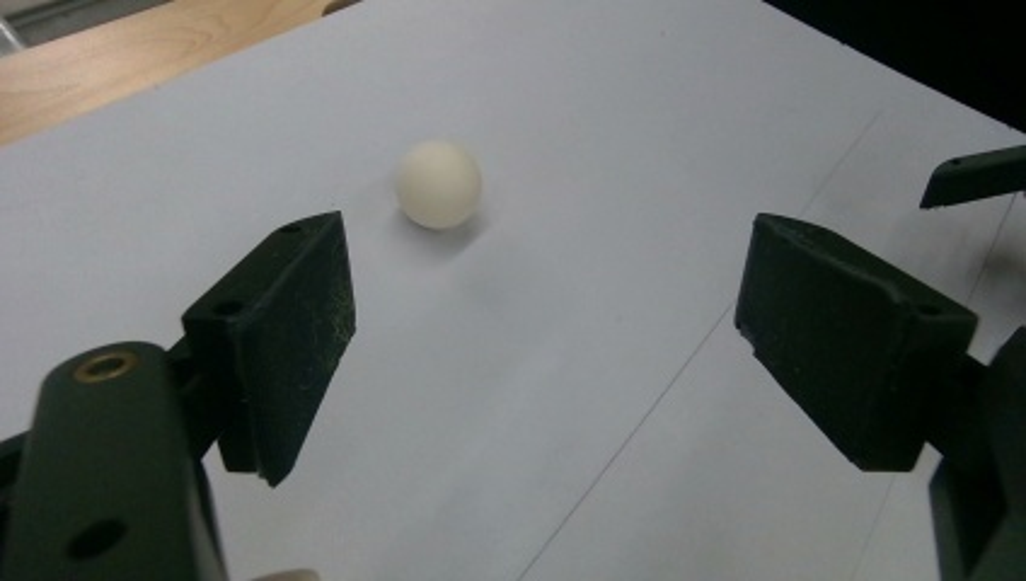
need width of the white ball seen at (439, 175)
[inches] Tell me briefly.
A gripper closing on the white ball seen at (439, 175) needs an opening of about 1.4in.

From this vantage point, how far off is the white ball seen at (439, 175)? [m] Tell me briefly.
The white ball seen at (439, 175) lies at roughly 0.225m from the camera.

